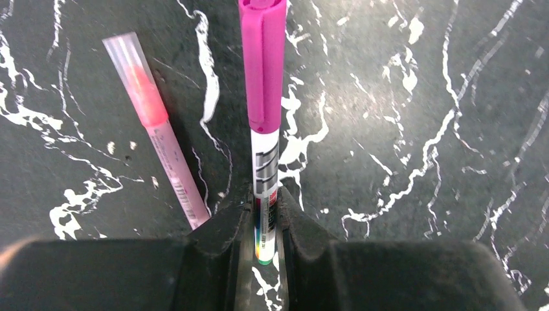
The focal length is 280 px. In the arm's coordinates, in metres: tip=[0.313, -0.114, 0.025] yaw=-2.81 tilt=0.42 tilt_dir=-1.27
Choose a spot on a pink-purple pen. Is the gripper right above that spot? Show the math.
Pink-purple pen: at (122, 45)
Spot straight below the gripper: (265, 191)
Offset right in the picture ~ -0.057 m
Offset up in the picture ~ 0.072 m
Picture right, in the arm's axes = (cos(yaw), sin(yaw)) = (cos(-2.81), sin(-2.81)) = (-0.946, -0.326)
Picture up, in the arm's axes = (-sin(yaw), cos(yaw)) = (0.326, -0.946)
Move = offset right * picture right + offset up * picture up = -0.057 * (-0.946, -0.326) + 0.072 * (0.326, -0.946) = (0.077, -0.050) m
Goal = tip + move = (0.313, -0.114) + (0.077, -0.050) = (0.390, -0.164) m
Distance to move = sqrt(0.077**2 + (-0.050)**2) = 0.092 m
Lined up (within 0.02 m)? 0.092 >= 0.02, so no
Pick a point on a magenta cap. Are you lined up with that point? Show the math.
Magenta cap: at (261, 12)
Spot straight below the gripper: (265, 191)
Offset right in the picture ~ 0.000 m
Offset up in the picture ~ 0.083 m
Picture right, in the arm's axes = (cos(yaw), sin(yaw)) = (cos(-2.81), sin(-2.81)) = (-0.946, -0.326)
Picture up, in the arm's axes = (-sin(yaw), cos(yaw)) = (0.326, -0.946)
Move = offset right * picture right + offset up * picture up = 0.000 * (-0.946, -0.326) + 0.083 * (0.326, -0.946) = (0.027, -0.079) m
Goal = tip + move = (0.313, -0.114) + (0.027, -0.079) = (0.340, -0.193) m
Distance to move = sqrt(0.027**2 + (-0.079)**2) = 0.083 m
Lined up (within 0.02 m)? 0.083 >= 0.02, so no
